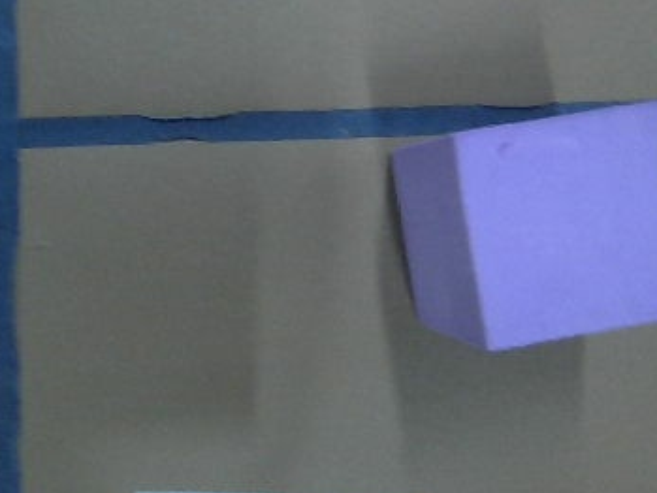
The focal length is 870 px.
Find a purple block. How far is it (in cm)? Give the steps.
Location: (543, 226)
Edges: (528, 122), (562, 336)
Size in pixels = sqrt((562 - 528)^2 + (336 - 122)^2) = 217 px
True size: about 5.8 cm
Depth = focal length * true size / size in pixels = 870 * 5.8 / 217 = 23.3 cm
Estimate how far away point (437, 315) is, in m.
0.271
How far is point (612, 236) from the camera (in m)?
0.236
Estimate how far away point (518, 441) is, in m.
0.295
